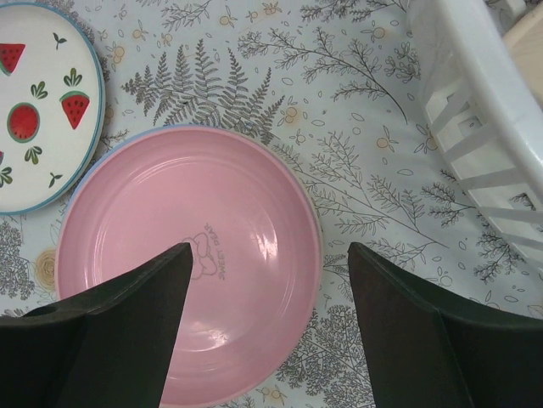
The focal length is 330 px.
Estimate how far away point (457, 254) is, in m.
0.249
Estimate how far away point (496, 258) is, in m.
0.243
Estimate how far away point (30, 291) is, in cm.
33.1
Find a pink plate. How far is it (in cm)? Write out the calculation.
Pixel: (204, 187)
Edges: (101, 160), (290, 351)
Span in the image = √((290 − 101)² + (351 − 160)²) = 269 px
Real span ≈ 19.7 cm
Depth = focal length × real span ÷ span in the image = 330 × 19.7 ÷ 269 = 24.2 cm
